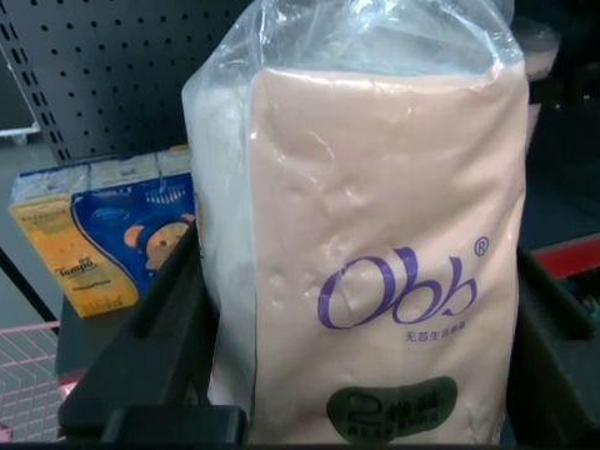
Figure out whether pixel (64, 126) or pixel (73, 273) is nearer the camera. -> Pixel (73, 273).
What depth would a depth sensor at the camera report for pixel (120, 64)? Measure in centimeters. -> 50.4 centimeters.
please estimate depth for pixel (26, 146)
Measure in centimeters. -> 230.9 centimeters.
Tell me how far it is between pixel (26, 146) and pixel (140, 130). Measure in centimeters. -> 218.9 centimeters.
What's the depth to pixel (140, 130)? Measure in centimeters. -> 55.9 centimeters.
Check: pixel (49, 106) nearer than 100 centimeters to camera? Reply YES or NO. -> YES.
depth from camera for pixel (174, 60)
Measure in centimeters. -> 52.1 centimeters.
